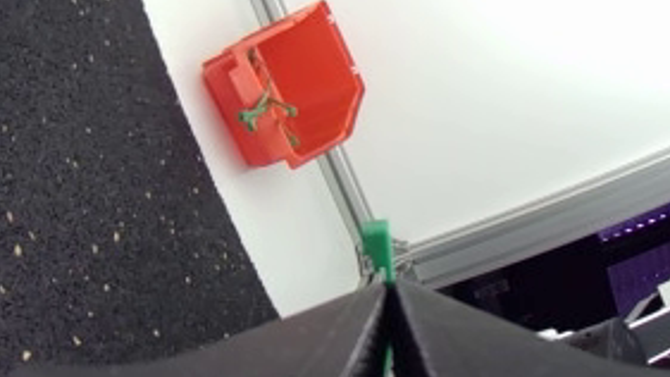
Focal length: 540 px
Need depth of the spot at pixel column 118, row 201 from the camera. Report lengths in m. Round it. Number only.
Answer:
0.37
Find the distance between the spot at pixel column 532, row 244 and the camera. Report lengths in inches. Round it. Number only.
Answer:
32
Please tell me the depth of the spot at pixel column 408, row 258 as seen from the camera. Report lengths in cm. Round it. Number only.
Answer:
87
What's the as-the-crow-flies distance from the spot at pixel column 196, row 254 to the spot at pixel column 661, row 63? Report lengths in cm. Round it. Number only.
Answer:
74
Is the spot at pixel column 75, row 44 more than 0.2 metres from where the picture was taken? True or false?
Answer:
true
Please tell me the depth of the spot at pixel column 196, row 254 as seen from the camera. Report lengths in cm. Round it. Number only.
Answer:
45
